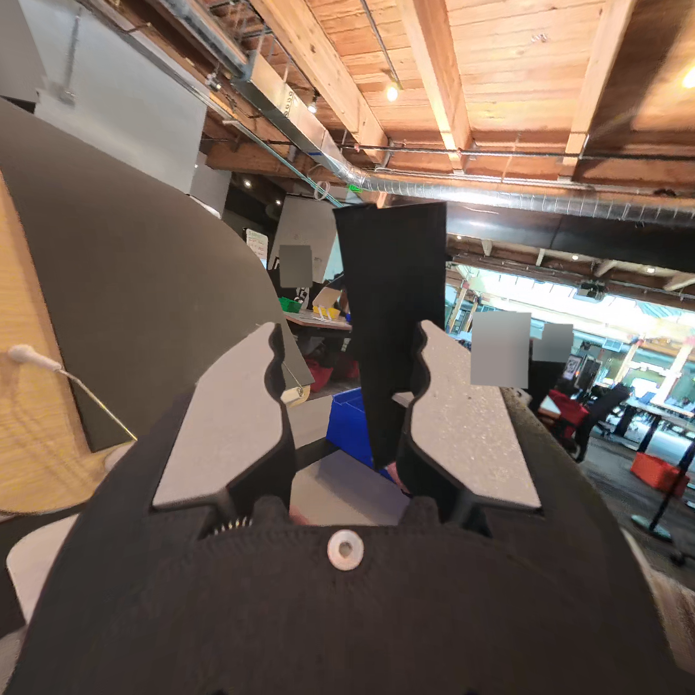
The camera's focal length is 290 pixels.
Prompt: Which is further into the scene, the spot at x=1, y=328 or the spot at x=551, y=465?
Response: the spot at x=1, y=328

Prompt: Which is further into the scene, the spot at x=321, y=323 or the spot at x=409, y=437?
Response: the spot at x=321, y=323

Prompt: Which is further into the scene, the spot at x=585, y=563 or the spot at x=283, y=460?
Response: the spot at x=283, y=460

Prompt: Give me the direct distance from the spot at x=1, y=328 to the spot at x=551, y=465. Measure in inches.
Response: around 10.6 inches

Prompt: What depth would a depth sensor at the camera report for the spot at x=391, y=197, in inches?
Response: around 193.3 inches

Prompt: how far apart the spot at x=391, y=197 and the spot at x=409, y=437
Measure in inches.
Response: around 217.1 inches

